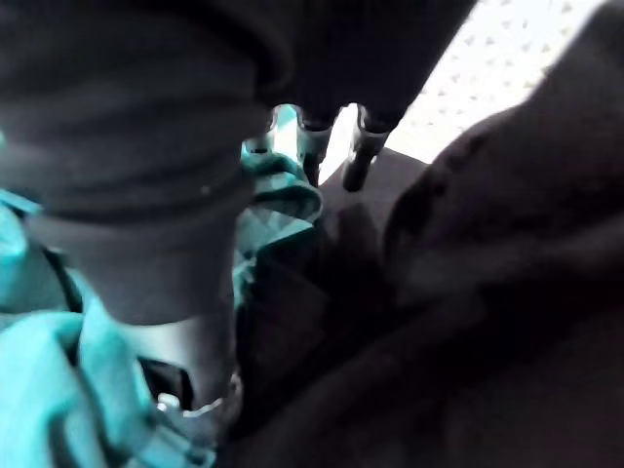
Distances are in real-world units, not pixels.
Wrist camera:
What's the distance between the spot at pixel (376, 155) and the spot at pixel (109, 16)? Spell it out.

Five inches

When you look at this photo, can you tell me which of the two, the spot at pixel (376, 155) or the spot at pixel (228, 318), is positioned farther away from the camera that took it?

The spot at pixel (376, 155)

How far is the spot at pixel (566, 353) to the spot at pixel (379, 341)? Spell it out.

Two inches

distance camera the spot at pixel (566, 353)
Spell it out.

Three inches

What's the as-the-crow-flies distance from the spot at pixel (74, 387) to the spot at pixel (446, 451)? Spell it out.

Four inches

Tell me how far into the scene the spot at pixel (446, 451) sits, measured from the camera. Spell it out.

Three inches

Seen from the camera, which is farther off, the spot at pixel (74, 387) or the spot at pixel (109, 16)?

The spot at pixel (74, 387)

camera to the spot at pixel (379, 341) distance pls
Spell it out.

Four inches

